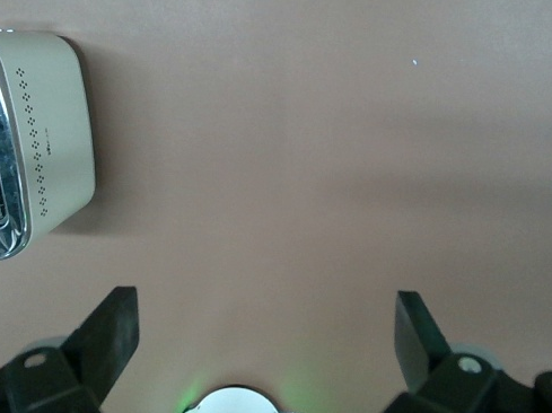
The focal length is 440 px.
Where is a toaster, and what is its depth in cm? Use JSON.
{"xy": [11, 143], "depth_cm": 44.7}
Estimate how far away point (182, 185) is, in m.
0.63
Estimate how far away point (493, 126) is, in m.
0.60
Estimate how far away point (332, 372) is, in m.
0.69
